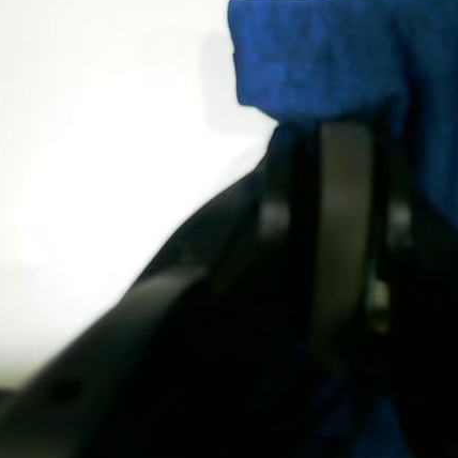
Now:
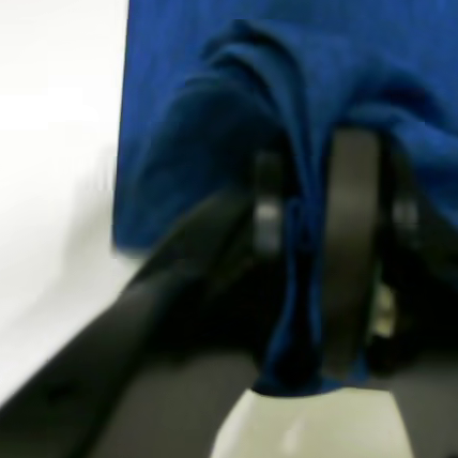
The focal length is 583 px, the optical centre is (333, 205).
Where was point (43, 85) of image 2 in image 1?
out of view
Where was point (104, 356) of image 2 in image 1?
on the gripper
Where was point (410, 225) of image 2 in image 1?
on the gripper
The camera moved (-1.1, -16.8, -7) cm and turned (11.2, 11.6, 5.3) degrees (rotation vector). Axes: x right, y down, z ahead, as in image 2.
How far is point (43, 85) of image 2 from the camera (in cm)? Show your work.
In image 1: out of view, so can't triangulate
Depth by eye ≈ 17.8 cm
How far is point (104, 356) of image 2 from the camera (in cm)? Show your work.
In image 1: it moves with the camera, so can't triangulate
Depth by eye ≈ 6.6 cm
